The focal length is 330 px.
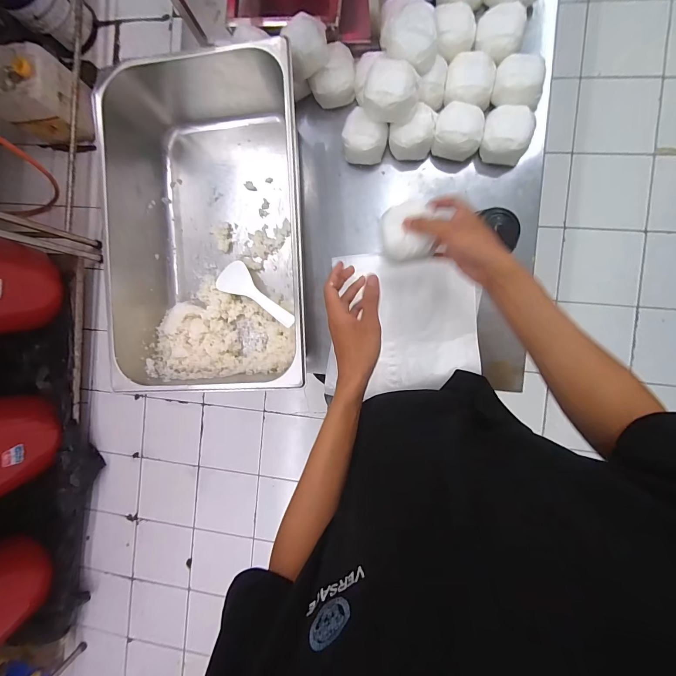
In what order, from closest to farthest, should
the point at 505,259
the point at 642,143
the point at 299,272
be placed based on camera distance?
the point at 505,259, the point at 299,272, the point at 642,143

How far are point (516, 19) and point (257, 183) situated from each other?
19.92 inches

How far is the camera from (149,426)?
1626mm

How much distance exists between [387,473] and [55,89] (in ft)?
6.470

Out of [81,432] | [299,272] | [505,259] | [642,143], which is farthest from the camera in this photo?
[81,432]

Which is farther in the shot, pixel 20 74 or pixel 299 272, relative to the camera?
pixel 20 74

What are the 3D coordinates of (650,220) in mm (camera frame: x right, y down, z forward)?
(1286, -485, 1371)

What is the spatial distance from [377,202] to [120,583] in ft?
7.026

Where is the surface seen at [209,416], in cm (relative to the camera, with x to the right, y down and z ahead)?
(-60.7, 37.2, 157.6)

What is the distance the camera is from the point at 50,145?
159.7 cm

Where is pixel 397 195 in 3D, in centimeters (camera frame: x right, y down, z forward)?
(11.1, -26.3, 61.5)

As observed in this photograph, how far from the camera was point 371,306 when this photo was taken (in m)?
0.400

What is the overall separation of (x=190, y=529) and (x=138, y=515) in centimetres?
28.3

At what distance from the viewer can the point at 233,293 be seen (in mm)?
619

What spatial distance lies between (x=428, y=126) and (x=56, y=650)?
8.797 ft

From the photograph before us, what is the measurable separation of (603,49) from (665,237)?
0.811 m

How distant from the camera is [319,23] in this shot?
1.769 feet

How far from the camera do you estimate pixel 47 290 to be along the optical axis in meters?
1.462

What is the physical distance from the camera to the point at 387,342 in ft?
2.041

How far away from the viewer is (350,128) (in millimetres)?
576

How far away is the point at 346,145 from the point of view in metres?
0.587

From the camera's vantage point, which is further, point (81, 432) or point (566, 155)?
point (81, 432)
